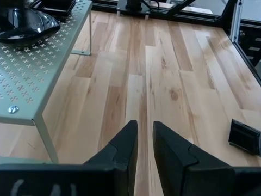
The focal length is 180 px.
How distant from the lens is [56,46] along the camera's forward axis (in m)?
0.257

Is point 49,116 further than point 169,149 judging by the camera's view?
Yes

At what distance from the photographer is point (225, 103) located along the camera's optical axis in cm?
41.2

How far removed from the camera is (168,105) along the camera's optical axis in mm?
388

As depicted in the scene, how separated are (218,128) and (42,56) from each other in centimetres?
34.5

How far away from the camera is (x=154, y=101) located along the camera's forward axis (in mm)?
392

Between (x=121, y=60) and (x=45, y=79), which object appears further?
(x=121, y=60)

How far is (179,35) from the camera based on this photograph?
2.028ft

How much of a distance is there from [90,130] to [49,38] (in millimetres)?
168

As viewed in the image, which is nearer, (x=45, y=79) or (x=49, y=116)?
(x=45, y=79)

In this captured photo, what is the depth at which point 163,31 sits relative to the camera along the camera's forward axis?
0.627 metres

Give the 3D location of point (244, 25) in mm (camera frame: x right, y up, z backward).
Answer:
(455, 290, -694)

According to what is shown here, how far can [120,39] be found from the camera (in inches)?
21.82

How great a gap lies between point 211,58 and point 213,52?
0.135ft

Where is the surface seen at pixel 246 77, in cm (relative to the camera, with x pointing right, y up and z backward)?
(33.0, 5.8, -49.3)

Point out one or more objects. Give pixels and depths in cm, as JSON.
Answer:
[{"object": "small square plate", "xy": [245, 136], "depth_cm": 34.3}]

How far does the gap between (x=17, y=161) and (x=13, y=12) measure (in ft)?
0.722

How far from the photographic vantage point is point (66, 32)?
0.285 metres
